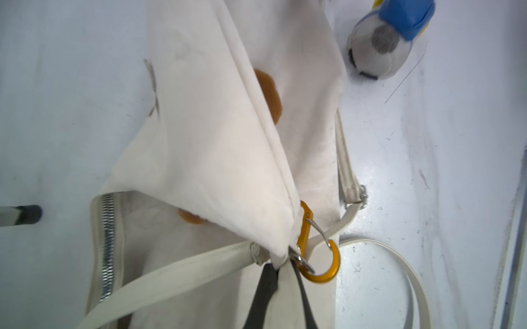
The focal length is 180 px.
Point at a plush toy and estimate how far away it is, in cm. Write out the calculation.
Position in the image: (381, 38)
Edges: (364, 16), (411, 46)
Size in the image = sqrt((411 - 364)^2 + (46 - 16)^2) = 56 px
Physical size ≈ 5.1 cm
Depth = focal length * physical size / size in the image = 180 * 5.1 / 56 = 16.4 cm
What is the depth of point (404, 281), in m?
0.18
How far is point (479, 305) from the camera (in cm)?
18.0
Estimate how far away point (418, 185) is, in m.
0.19
